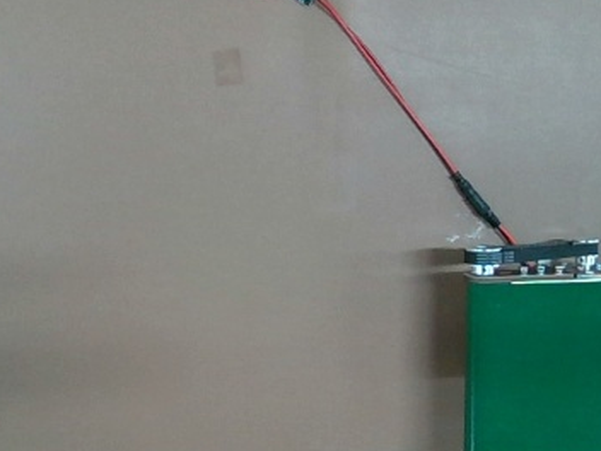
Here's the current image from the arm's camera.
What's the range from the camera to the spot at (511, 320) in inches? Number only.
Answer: 21.3
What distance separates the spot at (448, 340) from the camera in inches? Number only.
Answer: 24.0
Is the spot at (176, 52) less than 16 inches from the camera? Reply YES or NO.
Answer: NO.
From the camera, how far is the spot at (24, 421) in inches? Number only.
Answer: 22.1
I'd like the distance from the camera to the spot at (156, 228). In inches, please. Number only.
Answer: 22.1
